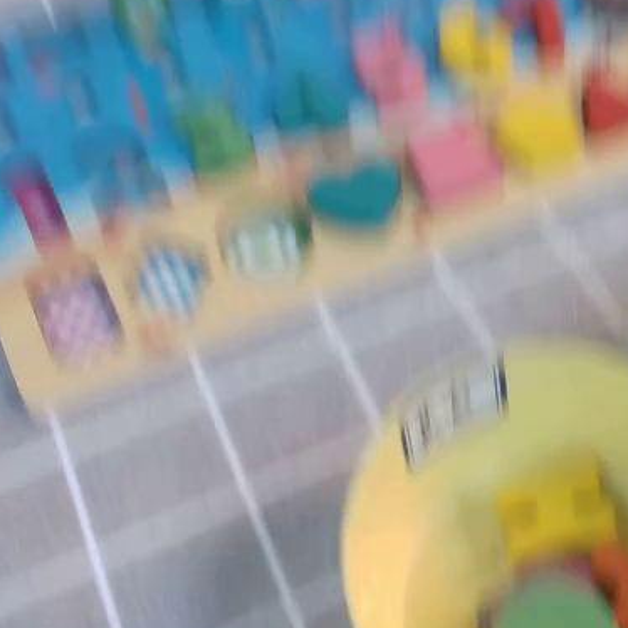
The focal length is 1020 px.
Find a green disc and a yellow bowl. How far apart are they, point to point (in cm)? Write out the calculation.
Green disc: pixel (554, 612), depth: about 28.4 cm
Yellow bowl: pixel (420, 541), depth: about 30.3 cm
Difference across the image: about 4.0 cm
Depth difference = 30.3 - 28.4 = 1.9 cm
Distance = sqrt(difference across the image^2 + depth difference^2) = sqrt(4.0^2 + 1.9^2) = 4.4 cm
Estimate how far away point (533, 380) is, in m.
0.302
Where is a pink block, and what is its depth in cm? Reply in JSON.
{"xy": [454, 160], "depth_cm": 38.3}
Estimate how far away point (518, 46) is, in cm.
44.1
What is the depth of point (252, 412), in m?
0.336
